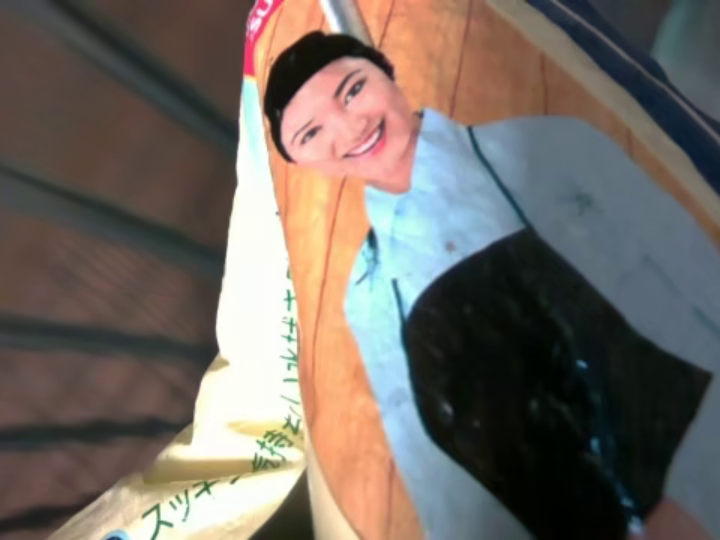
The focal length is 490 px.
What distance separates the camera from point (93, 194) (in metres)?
0.324

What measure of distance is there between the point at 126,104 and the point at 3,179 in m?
0.101

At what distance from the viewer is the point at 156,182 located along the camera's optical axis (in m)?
0.311

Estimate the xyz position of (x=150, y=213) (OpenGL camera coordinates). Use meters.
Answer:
(-0.129, 0.035, -0.309)

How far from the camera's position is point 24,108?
1.067ft

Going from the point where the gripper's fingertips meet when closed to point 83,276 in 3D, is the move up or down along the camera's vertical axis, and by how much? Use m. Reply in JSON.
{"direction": "up", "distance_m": 0.029}

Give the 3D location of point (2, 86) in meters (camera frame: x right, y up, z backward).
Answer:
(-0.228, 0.117, -0.321)

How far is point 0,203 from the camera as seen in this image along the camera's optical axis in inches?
13.33

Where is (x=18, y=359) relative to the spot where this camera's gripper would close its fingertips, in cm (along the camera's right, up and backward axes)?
(-22.9, -2.5, -23.6)

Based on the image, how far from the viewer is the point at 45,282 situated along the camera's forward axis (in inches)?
13.00

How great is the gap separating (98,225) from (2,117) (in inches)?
3.77

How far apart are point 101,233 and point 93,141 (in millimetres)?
60

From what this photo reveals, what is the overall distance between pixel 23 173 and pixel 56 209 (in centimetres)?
3.4

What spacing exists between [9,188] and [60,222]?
0.045 m

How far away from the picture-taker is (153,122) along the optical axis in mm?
315

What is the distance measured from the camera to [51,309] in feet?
1.071

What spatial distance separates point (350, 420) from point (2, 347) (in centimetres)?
35.7

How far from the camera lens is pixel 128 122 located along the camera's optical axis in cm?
31.9

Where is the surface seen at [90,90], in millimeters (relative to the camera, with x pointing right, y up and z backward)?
(-173, 115, -321)

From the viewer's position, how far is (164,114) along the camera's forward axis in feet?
1.026
